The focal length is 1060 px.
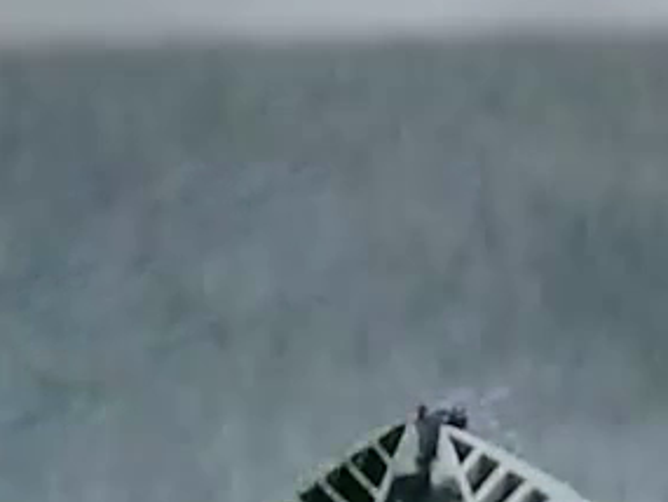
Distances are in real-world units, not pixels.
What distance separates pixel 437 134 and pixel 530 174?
0.04m

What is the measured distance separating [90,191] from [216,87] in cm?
8.3

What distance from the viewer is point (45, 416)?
0.30 meters

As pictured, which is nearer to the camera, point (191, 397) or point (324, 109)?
point (191, 397)

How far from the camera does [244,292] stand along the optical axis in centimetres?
33.6

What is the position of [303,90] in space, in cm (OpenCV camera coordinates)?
(-1.2, -6.6, 44.2)

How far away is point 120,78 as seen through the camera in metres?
0.47

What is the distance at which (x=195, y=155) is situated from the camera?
0.41m

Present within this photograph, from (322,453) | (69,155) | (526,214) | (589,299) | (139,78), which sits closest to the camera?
(322,453)

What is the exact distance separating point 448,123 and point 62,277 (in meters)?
0.15

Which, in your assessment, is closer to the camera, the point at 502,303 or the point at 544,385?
the point at 544,385

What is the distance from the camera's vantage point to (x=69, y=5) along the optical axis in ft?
1.59

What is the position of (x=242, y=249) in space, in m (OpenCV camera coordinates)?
(-0.029, 0.000, 0.354)

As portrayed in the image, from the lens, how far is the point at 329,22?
1.555ft

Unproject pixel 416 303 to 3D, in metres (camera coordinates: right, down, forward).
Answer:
(0.025, 0.016, 0.320)

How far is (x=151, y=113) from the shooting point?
438mm

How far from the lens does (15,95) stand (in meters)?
0.46

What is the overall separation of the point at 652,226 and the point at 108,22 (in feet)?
0.88

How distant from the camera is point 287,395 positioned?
11.59 inches

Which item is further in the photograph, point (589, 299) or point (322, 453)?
point (589, 299)

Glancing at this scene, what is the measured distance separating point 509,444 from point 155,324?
117 mm

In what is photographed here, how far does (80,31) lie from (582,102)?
0.743ft

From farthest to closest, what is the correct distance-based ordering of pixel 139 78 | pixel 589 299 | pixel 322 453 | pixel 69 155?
pixel 139 78, pixel 69 155, pixel 589 299, pixel 322 453
